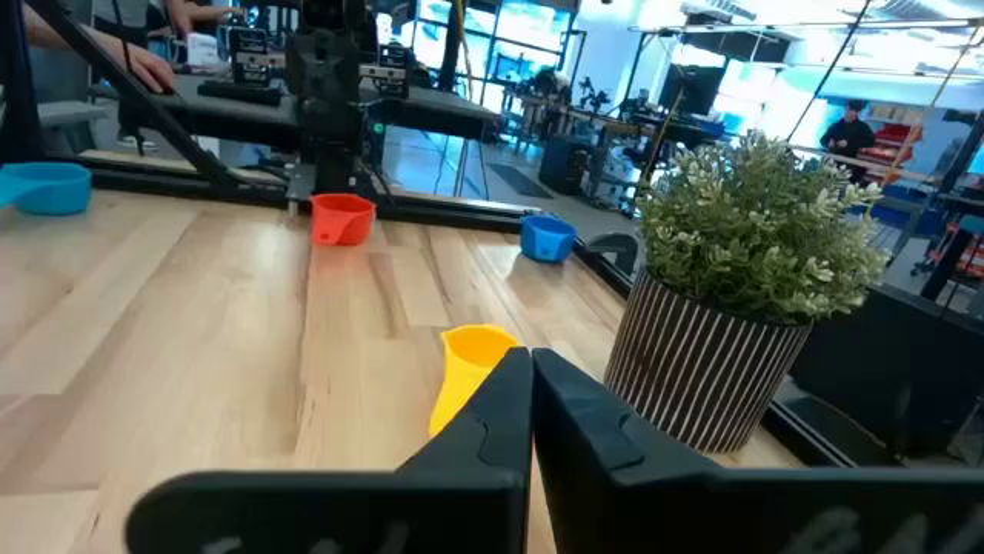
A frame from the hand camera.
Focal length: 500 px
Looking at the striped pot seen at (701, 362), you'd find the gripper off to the left in this shot.
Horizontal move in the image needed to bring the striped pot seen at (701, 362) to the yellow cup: left.
